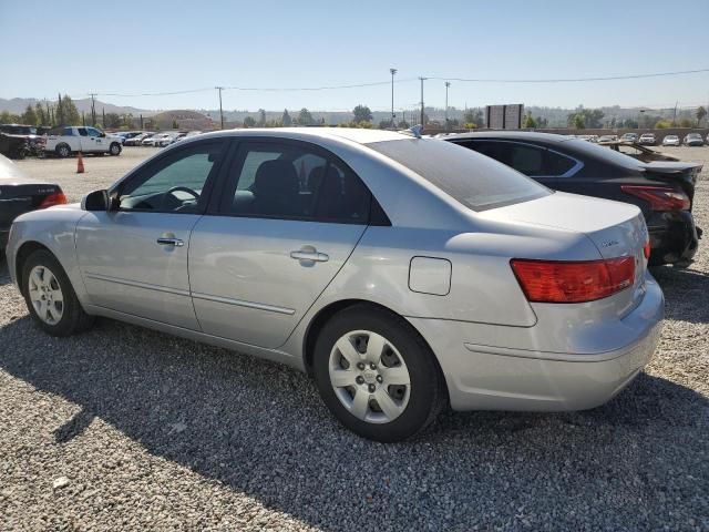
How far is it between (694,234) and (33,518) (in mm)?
5337

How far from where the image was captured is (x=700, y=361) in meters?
3.89

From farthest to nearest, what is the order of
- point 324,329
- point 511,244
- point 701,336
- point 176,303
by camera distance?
point 701,336 → point 176,303 → point 324,329 → point 511,244

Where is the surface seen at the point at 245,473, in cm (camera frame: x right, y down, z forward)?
(-52, 98, 278)

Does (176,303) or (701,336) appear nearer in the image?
(176,303)

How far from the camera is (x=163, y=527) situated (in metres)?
2.43

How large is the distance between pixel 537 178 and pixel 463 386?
3507mm

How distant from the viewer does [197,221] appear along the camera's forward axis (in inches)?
139

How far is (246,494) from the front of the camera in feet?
8.63

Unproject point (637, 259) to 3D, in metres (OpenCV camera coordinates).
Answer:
(1.38, -0.03, 2.88)

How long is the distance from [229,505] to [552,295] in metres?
1.65

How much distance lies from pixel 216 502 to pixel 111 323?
8.88 feet

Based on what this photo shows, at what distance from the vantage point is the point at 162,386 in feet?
12.2

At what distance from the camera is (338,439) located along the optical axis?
10.1 feet

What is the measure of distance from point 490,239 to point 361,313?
2.38 ft

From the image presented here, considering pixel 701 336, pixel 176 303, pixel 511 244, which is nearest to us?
pixel 511 244

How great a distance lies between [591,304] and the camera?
250 cm

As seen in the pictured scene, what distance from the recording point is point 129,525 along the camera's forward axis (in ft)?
8.01

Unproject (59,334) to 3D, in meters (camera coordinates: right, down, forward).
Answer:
(-2.26, 0.52, 4.50)

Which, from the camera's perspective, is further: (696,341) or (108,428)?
(696,341)

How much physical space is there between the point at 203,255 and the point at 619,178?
152 inches

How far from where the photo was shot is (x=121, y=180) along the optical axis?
13.4 ft

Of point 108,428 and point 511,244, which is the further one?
point 108,428
